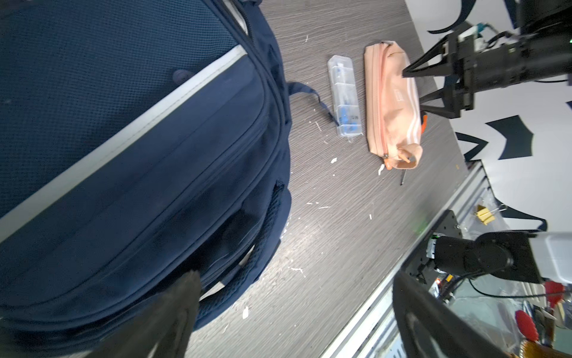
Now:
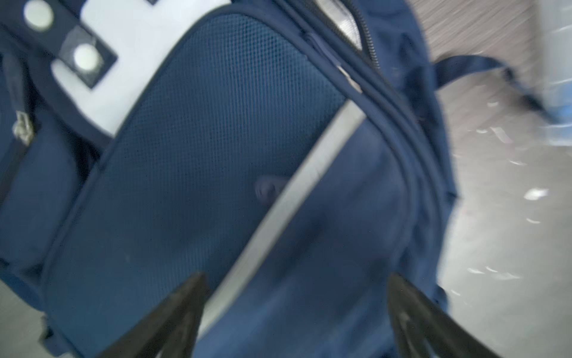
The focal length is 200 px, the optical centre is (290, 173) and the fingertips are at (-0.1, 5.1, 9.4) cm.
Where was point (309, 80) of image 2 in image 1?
[217, 30]
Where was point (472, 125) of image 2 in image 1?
[304, 117]
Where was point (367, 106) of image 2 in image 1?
[248, 50]
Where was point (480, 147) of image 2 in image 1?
[310, 129]
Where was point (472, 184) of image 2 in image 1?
[305, 149]
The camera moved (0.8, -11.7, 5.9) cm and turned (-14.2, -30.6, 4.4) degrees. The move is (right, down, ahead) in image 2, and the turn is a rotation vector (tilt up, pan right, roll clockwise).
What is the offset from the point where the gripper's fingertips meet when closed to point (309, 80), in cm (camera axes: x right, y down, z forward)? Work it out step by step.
In image 1: (217, 30)
Lens distortion: small, but non-square pixels can throw off triangulation
Depth ≈ 9.6 cm
Right of the camera ≈ 0.9 cm
Down from the camera ≈ -4.1 cm
From the fingertips = (right, down, depth) - fingertips = (0.9, -4.1, 9.6) - (-0.1, 5.1, 9.4) = (1.0, -9.2, 0.2) cm
Would the fingertips close on that exact spot? no
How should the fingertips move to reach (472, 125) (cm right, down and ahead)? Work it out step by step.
In image 1: (304, 117)
Lens distortion: small
With the camera's turn undone = (304, 117) rotated by (14.2, 30.6, -4.4) degrees = (430, 30)
Parallax in y = 30 - 125 = -95 px
Pixels from centre = 30 - 173 = -143 px
Depth = (focal length * move down - pixels from centre * move ahead) / parallax = (200 * (-11.7) - (-143) * 5.9) / (-95) = (-2340 - (-843.7)) / (-95) = -1496.3 / (-95) = 15.8 cm
Right of the camera ≈ 14.4 cm
Down from the camera ≈ -3.5 cm
From the fingertips = (right, down, depth) - fingertips = (14.4, -3.5, 15.8) - (-0.1, 5.1, 9.4) = (14.5, -8.6, 6.4) cm
Would the fingertips close on that exact spot? no
